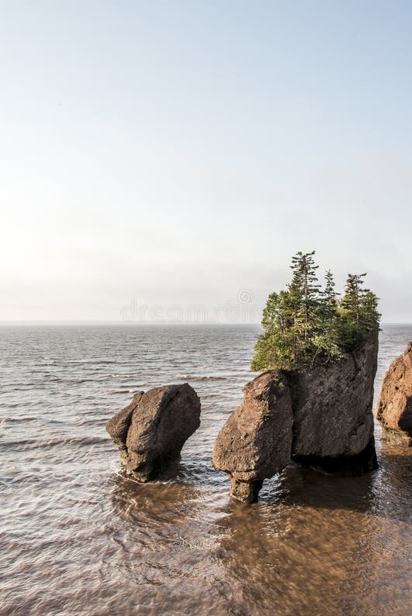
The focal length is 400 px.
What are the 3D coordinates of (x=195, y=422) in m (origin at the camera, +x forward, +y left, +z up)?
(28.63, 0.76, -8.17)

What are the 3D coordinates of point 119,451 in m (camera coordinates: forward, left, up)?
(31.91, 6.84, -11.35)

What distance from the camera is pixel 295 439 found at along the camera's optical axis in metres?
23.6

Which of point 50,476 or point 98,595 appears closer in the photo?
point 98,595

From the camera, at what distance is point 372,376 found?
1090 inches

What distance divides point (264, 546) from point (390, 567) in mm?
5311

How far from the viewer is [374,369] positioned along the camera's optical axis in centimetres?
2800

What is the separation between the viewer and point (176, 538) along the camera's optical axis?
1952 centimetres

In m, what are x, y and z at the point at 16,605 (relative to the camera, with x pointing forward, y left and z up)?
(15.66, 7.28, -11.49)

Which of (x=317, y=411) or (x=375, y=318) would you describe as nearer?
(x=317, y=411)

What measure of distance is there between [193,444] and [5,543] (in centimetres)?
1609

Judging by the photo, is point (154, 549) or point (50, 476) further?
point (50, 476)

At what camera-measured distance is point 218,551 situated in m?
18.3

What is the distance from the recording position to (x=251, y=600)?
15.3 m

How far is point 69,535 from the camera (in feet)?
66.4

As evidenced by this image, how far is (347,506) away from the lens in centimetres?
2210

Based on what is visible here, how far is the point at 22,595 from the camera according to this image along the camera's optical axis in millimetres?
16197

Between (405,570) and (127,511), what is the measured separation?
13733mm

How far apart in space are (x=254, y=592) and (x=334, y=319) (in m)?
15.7

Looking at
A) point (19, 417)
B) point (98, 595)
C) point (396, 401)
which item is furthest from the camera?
point (19, 417)

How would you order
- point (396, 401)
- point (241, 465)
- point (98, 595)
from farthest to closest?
point (396, 401) → point (241, 465) → point (98, 595)

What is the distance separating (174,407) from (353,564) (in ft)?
45.1

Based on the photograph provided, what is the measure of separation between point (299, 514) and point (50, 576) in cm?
1235
